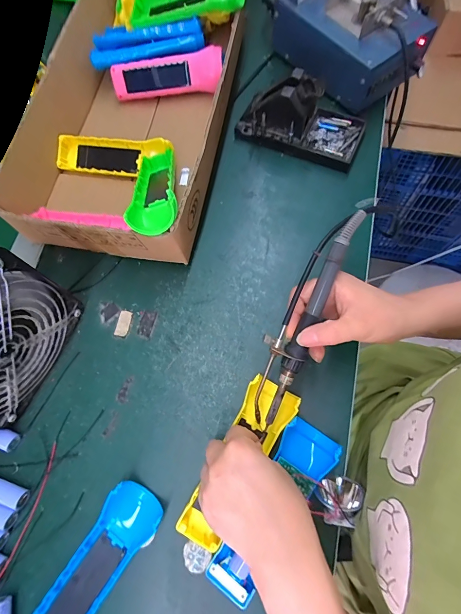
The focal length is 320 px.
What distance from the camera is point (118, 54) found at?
0.448 m

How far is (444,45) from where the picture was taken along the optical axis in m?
0.696

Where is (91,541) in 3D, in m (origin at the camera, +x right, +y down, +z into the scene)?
(-0.125, 0.212, 0.292)

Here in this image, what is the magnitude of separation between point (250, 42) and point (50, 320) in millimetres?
504

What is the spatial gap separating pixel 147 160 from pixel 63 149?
0.120 meters

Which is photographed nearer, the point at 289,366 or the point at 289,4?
the point at 289,366

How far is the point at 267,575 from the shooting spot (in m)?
0.207

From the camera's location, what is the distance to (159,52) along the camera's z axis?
436mm

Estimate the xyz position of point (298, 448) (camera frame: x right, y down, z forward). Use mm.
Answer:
(67, 138, 316)

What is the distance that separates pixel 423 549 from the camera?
6.79 inches

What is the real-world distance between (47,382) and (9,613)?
0.654 feet

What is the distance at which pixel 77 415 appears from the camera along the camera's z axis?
0.343 m

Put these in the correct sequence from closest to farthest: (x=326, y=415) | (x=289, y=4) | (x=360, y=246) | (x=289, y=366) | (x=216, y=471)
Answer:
(x=216, y=471) < (x=289, y=366) < (x=326, y=415) < (x=360, y=246) < (x=289, y=4)

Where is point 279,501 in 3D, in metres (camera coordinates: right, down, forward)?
(0.033, 0.131, 0.217)

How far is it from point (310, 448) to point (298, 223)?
0.856 feet

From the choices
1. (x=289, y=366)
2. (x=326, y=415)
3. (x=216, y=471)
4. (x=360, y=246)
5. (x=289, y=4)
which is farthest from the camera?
(x=289, y=4)

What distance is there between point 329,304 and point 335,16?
0.391 meters

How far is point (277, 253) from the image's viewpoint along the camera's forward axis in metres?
0.392

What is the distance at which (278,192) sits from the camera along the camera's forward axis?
0.419 meters

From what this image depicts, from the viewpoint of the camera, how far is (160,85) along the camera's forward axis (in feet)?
1.472

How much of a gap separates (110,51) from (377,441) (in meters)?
0.582

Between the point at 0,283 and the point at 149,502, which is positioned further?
the point at 149,502

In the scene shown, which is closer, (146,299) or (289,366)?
(289,366)
